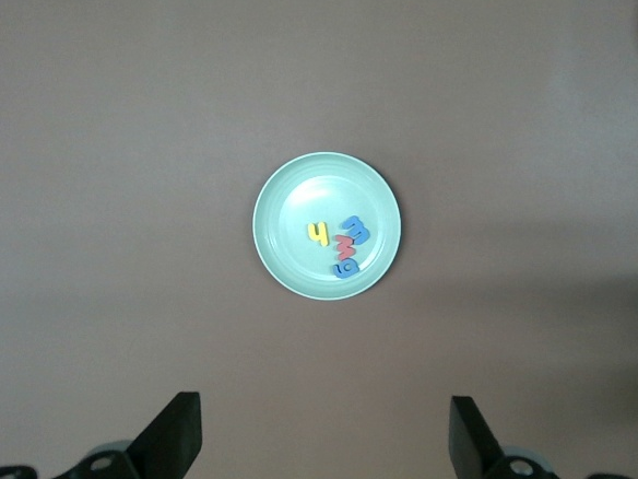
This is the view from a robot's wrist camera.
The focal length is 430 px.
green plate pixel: <295, 210>
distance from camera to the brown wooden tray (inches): Not found.
